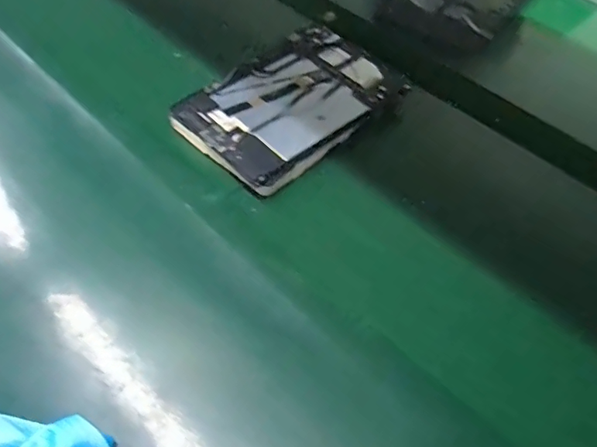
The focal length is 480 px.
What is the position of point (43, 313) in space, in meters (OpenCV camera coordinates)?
(-0.389, 0.137, 0.691)

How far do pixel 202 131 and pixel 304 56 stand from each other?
0.174 meters

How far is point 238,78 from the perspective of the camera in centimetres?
58.1

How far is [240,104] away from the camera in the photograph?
542 mm

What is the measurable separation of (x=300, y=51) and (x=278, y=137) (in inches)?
5.83

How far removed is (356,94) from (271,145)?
0.127 metres

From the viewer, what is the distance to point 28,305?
672 mm

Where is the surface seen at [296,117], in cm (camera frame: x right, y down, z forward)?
(-0.5, -11.4, 53.5)

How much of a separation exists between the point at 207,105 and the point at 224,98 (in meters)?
0.023

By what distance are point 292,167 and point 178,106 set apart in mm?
153

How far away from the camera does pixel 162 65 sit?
136.2cm

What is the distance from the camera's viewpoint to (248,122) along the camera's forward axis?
52.7 cm

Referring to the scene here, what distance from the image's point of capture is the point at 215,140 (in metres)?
0.501

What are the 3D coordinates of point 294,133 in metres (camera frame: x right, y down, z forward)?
(-0.007, -0.095, 0.522)

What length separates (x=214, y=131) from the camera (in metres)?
0.511

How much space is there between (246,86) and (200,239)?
0.871 feet

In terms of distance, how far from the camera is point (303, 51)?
604mm

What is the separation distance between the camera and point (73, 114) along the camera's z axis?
0.563m
